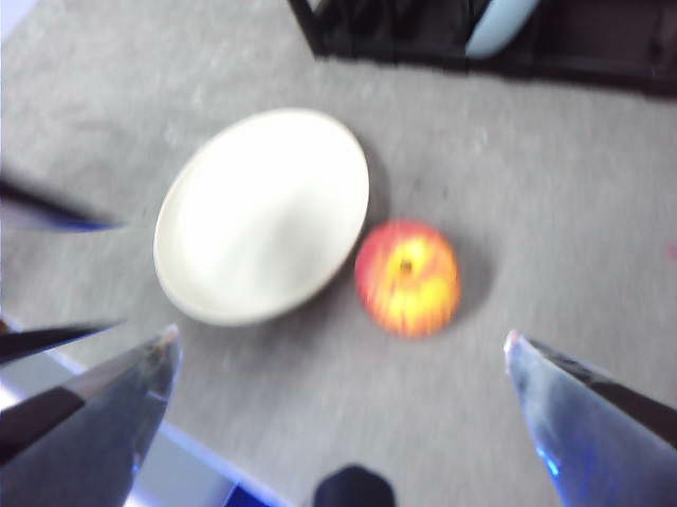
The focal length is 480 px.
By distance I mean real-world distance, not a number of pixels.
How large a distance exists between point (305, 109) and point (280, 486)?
1.112ft

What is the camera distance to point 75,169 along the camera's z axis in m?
0.553

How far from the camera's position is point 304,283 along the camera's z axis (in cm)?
38.9

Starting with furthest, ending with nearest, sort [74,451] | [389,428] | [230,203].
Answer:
[230,203] → [389,428] → [74,451]

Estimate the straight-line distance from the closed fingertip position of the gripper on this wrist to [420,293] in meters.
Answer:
0.162

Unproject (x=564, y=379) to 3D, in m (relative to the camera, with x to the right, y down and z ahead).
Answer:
(0.048, 0.028, 0.106)

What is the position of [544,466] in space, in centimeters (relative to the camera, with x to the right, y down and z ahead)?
(11.7, 12.8, 28.5)

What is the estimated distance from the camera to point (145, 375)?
0.109 m

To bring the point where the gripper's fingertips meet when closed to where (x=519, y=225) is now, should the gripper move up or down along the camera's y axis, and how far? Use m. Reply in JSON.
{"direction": "up", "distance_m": 0.046}

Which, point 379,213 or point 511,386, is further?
point 379,213

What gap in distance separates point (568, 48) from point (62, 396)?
0.437 meters

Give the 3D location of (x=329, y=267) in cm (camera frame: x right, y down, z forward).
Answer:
(-1.4, 1.3, 38.4)

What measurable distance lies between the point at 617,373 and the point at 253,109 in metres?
0.405

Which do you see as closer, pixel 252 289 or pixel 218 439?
pixel 218 439

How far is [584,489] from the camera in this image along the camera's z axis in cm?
10.0

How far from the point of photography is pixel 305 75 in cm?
49.9

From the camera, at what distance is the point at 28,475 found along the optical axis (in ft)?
0.246

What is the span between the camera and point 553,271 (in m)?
0.332

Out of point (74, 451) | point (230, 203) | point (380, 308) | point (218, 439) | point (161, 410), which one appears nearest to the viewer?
point (74, 451)

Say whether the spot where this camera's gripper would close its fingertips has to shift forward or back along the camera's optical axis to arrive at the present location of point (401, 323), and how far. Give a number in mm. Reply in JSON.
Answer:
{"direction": "forward", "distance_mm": 164}

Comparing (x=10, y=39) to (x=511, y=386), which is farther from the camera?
(x=10, y=39)

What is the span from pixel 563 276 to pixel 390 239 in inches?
4.87

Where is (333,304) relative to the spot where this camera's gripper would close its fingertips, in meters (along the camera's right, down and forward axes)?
(-0.010, 0.016, 0.241)

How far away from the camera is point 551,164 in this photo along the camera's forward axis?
36.7 centimetres

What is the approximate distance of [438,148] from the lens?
16.03 inches

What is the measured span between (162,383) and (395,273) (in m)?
0.199

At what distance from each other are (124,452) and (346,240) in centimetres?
29.3
